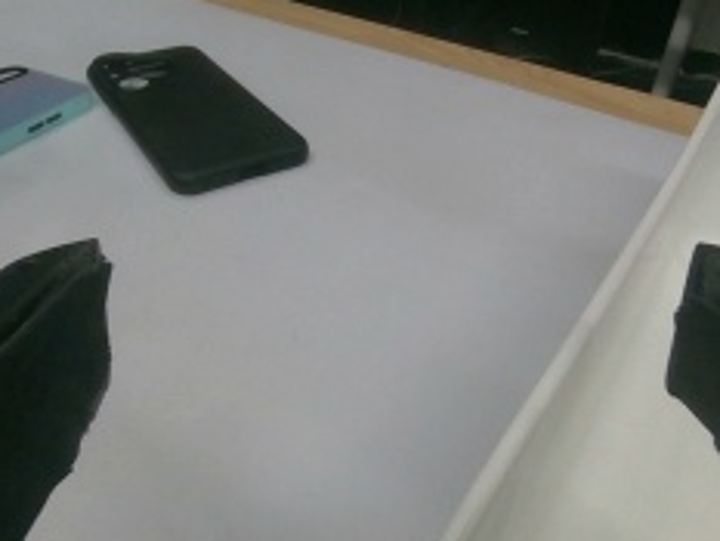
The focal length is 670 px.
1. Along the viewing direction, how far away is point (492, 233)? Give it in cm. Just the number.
31.3
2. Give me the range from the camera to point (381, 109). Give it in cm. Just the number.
40.7
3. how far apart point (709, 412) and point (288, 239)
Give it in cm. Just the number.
23.0
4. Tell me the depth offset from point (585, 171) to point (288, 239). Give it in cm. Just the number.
-6.1
